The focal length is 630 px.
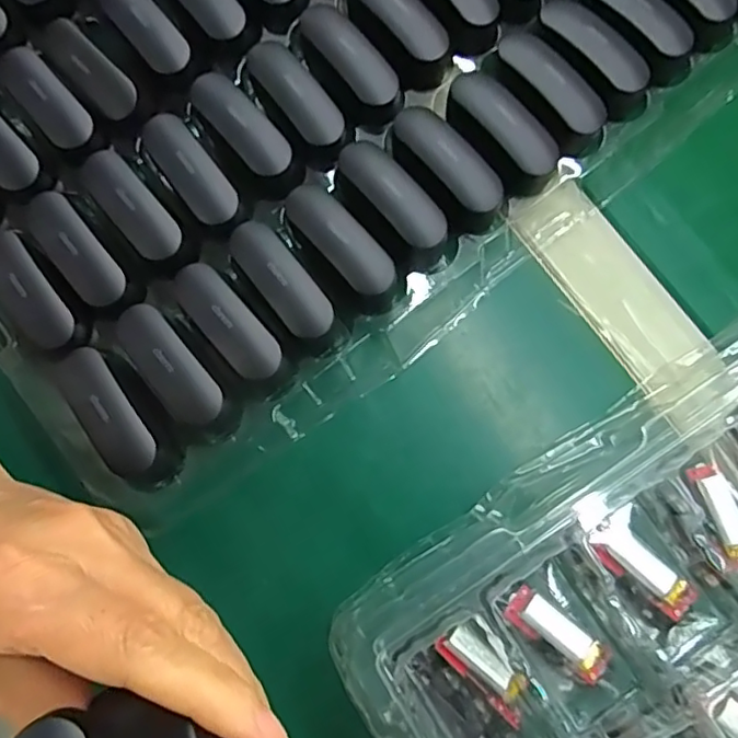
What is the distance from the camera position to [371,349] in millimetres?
300

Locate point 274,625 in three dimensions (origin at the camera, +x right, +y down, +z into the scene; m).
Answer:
(-0.043, 0.118, 0.289)

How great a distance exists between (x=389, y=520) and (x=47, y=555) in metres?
0.157

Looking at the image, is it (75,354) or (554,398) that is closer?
(75,354)

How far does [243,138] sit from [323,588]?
209 millimetres

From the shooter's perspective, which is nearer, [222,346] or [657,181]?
[222,346]

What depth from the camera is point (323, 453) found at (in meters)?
0.302

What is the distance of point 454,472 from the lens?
290 millimetres

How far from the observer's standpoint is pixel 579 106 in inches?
11.61

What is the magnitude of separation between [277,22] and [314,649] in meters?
0.306

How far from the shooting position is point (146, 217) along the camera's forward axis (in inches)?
11.05

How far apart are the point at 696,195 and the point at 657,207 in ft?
0.077

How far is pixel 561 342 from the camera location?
311 millimetres

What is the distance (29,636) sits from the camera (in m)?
0.155

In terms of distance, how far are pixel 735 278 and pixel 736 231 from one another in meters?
0.026

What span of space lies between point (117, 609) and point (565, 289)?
0.245 metres

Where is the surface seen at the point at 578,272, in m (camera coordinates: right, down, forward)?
(0.105, -0.049, 0.317)

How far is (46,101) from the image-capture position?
295 millimetres

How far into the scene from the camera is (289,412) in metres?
0.298

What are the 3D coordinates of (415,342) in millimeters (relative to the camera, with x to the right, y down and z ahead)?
(23, -13, 306)

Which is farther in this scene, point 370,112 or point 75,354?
point 370,112
